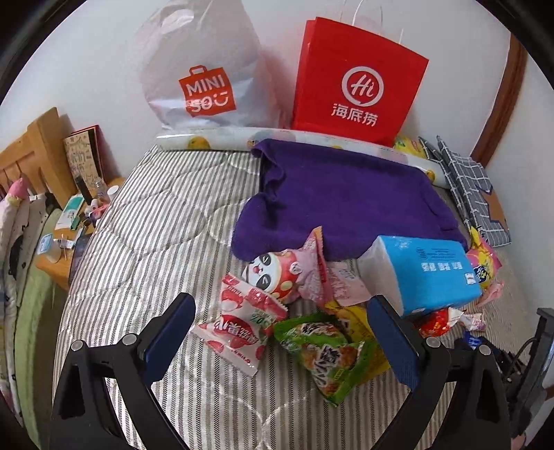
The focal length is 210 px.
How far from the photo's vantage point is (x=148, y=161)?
0.324 metres

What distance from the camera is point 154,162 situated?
1.057 feet

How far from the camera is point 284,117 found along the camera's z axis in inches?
17.02

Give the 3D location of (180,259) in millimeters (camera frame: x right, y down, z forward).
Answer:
(-111, 26, 217)

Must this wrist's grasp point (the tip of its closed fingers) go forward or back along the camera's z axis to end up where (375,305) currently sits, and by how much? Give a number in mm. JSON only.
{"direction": "back", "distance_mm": 31}

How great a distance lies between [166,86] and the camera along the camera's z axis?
266mm

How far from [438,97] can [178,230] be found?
2.305ft

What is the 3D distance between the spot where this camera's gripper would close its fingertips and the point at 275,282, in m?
0.040

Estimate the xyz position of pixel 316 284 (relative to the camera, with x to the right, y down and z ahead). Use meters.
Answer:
(0.029, 0.040, 0.171)

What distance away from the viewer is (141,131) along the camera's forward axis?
452mm

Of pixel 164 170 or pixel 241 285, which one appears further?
pixel 164 170

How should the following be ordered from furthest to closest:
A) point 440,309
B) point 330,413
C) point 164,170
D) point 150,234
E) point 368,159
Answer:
point 368,159 > point 164,170 > point 150,234 > point 440,309 > point 330,413

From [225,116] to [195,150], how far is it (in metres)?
0.085

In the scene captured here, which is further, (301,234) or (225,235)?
(225,235)

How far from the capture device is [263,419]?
0.130 meters

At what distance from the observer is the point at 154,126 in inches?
17.68

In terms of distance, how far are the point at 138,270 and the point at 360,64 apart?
464 mm

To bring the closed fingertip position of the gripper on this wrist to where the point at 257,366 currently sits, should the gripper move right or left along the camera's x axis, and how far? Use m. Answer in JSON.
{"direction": "left", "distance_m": 0.020}

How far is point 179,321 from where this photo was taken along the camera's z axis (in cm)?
8.8

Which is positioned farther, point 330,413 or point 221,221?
point 221,221

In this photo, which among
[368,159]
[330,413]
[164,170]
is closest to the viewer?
[330,413]

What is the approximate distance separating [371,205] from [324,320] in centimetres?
21.2

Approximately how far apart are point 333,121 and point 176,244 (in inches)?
14.03

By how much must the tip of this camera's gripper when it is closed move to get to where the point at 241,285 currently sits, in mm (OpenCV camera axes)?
(-34, 8, 48)

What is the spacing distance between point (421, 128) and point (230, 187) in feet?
1.863

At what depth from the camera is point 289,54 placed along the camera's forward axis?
343mm

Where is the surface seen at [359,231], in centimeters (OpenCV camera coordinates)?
(10.5, -0.5, 27.4)
